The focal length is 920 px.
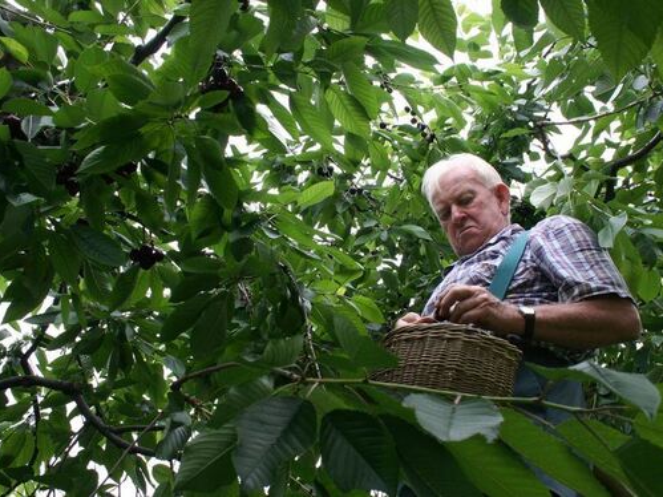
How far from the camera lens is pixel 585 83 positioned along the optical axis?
110 inches

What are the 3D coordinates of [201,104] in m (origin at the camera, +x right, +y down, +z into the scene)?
(-0.24, -0.26, 1.69)

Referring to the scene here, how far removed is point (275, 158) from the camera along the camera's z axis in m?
4.16

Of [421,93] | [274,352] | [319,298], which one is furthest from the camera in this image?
[421,93]

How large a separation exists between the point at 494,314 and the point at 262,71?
0.73 metres

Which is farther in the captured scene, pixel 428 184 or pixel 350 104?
pixel 428 184

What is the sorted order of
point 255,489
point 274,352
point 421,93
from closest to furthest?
point 255,489 < point 274,352 < point 421,93

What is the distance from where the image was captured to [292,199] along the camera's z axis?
225cm

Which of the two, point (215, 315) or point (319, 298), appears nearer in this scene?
point (215, 315)

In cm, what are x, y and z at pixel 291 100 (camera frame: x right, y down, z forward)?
(-9, -33, 208)

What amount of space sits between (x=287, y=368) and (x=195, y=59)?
18.0 inches

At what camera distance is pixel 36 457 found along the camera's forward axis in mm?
2918

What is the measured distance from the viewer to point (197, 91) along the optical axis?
191cm

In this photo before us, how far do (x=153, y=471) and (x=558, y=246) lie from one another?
5.11 ft

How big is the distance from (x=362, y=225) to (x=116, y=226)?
5.76ft

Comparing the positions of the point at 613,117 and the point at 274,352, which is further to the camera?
the point at 613,117

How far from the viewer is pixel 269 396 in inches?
41.1

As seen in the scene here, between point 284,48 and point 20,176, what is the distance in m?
0.62

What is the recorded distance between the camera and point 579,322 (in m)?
1.93

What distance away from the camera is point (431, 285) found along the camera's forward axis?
414 cm

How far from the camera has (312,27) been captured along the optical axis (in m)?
1.87

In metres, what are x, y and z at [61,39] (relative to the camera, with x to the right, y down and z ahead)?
(-0.71, -0.55, 2.45)

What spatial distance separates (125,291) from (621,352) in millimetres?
2333
